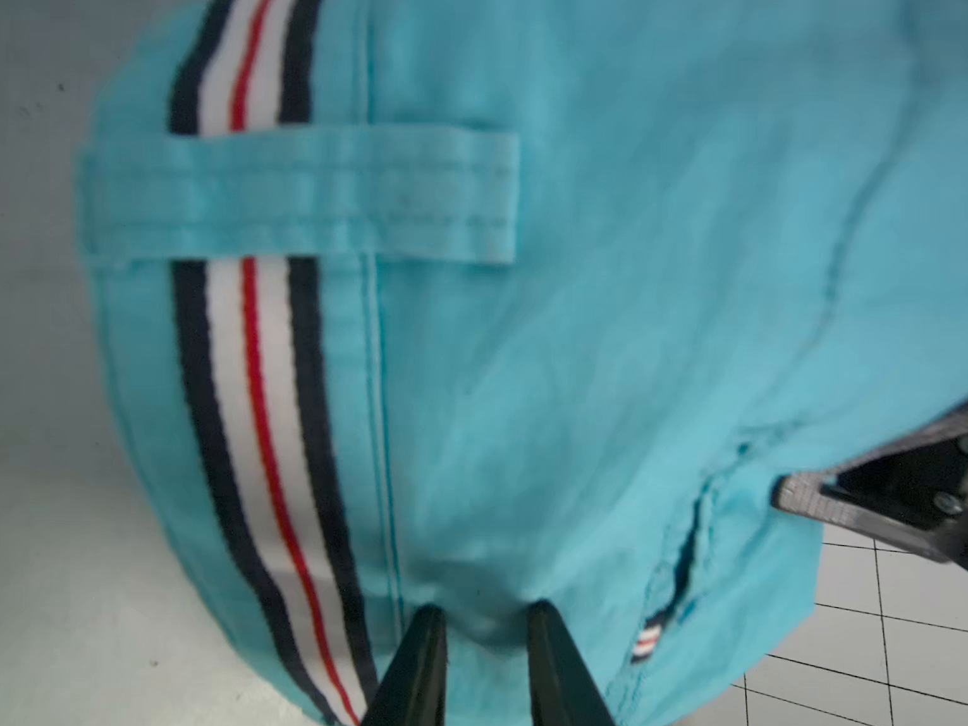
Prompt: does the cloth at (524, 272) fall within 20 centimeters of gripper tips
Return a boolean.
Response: True

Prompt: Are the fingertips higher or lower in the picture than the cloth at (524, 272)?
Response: Lower

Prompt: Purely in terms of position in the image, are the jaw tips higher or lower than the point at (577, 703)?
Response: Higher

